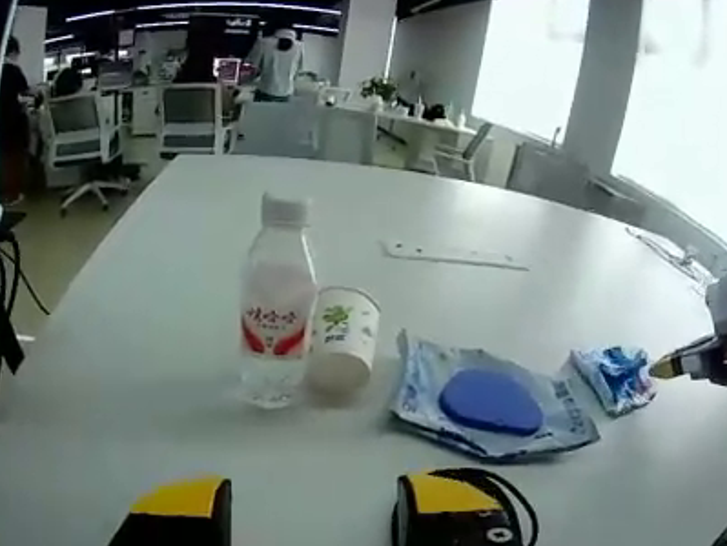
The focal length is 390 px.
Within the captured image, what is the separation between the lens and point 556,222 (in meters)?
1.065

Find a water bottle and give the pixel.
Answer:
[279,308]

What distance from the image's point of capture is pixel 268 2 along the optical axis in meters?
5.002

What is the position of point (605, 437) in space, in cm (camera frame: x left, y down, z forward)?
(-27.2, 16.8, 33.1)

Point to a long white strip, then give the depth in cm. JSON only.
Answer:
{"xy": [456, 257], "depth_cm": 65.0}

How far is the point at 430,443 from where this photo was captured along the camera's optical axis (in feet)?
0.978

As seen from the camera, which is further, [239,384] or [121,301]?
[121,301]

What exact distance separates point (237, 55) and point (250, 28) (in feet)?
0.939

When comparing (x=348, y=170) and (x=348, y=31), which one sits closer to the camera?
(x=348, y=170)

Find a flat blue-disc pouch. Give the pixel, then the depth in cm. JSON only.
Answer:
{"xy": [489, 403], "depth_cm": 33.7}

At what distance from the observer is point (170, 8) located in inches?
174.00

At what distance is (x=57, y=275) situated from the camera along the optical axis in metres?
1.592

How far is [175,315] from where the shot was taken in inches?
14.84

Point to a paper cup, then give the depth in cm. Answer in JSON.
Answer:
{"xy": [343, 341], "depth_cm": 31.3}

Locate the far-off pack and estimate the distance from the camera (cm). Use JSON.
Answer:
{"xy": [614, 375], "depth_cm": 38.8}

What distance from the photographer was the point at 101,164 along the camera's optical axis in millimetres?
2452

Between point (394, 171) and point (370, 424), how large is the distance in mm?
957

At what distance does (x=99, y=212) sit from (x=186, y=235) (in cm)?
247.6

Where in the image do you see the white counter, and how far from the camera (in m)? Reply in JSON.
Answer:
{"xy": [177, 315], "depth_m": 0.378}

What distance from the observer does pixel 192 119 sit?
2.274 metres

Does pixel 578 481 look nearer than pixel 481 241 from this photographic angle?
Yes

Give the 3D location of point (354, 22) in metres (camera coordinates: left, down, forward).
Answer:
(0.014, -3.988, 5.181)

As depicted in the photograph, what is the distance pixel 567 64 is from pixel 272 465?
4102mm
